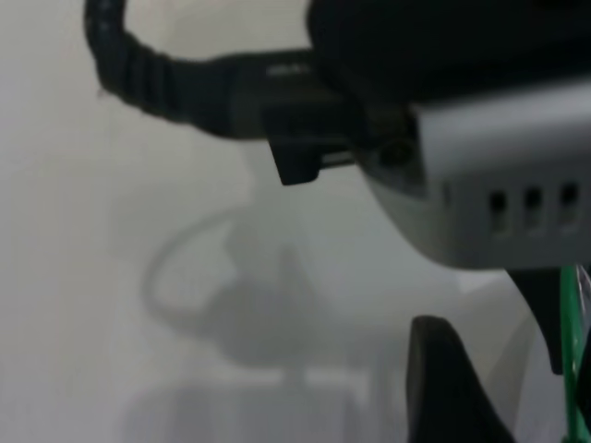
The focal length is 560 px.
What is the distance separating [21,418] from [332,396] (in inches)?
5.12

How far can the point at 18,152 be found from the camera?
0.279 meters

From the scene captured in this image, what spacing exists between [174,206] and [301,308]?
81 millimetres

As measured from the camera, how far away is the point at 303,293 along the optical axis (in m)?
0.268

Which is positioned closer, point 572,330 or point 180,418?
point 572,330

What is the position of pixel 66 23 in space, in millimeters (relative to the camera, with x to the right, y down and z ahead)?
(-126, -110, 307)

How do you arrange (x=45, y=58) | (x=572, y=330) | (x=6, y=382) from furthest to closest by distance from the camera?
1. (x=45, y=58)
2. (x=6, y=382)
3. (x=572, y=330)

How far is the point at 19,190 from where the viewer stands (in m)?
0.272

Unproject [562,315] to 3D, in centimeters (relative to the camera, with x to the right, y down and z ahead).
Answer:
(5.6, 1.9, 12.2)

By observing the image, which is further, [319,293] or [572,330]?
[319,293]

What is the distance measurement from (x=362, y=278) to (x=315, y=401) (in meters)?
0.062

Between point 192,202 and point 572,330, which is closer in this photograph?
point 572,330

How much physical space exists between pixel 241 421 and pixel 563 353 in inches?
6.33

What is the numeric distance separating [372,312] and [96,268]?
130mm

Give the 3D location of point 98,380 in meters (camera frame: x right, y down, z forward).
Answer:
(-0.087, 0.065, 0.244)

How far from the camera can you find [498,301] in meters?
0.279

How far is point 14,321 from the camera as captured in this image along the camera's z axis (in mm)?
251

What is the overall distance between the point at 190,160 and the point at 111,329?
92 millimetres

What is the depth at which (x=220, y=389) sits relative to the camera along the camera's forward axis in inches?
9.81

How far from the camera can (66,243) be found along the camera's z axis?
0.266m

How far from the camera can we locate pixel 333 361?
0.837ft

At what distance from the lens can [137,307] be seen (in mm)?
259

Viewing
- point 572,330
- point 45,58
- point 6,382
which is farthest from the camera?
point 45,58
